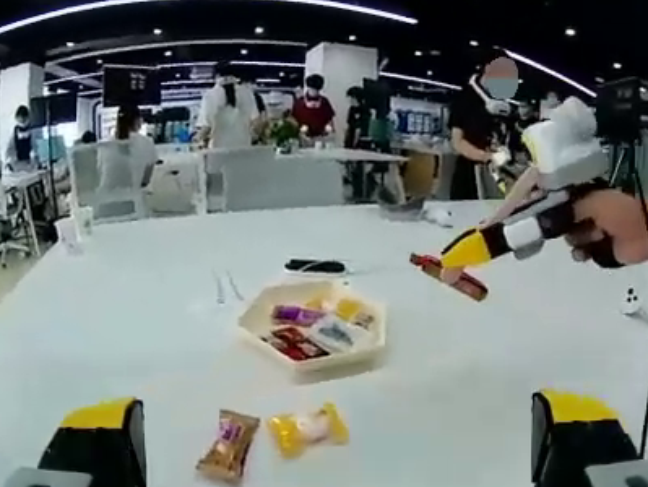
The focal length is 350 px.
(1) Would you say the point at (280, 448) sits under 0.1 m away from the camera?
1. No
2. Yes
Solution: 1
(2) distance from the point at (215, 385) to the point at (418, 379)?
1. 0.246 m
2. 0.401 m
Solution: 1
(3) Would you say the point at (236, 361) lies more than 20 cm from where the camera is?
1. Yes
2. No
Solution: 1
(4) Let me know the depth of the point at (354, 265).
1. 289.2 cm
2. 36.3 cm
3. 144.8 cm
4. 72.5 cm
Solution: 4
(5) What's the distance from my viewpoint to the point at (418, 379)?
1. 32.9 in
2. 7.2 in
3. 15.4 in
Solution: 3
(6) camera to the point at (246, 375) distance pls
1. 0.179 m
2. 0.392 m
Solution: 2
